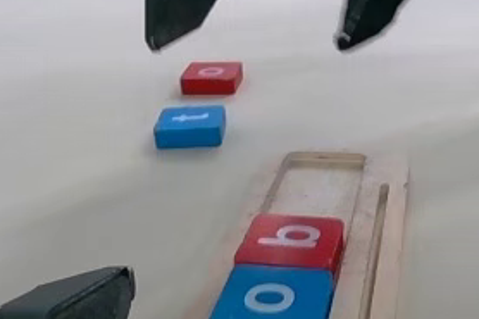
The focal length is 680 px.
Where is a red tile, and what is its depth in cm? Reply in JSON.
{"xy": [211, 78], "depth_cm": 35.1}
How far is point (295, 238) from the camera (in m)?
0.21
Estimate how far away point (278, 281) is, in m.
0.19
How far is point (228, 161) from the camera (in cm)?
28.4
